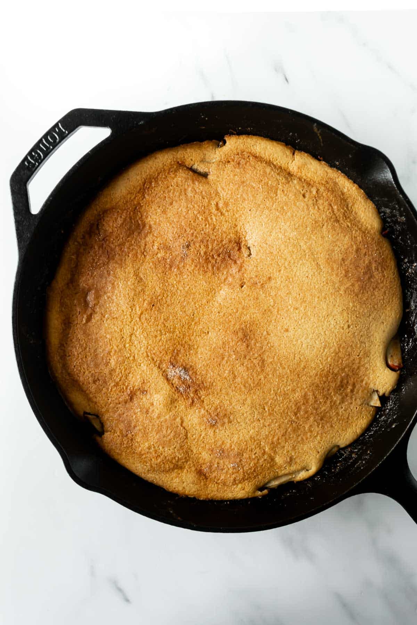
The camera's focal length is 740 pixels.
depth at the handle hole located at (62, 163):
23 inches
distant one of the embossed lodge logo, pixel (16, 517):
pixel (16, 517)
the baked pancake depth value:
21 inches
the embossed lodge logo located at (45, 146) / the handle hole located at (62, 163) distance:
3 inches
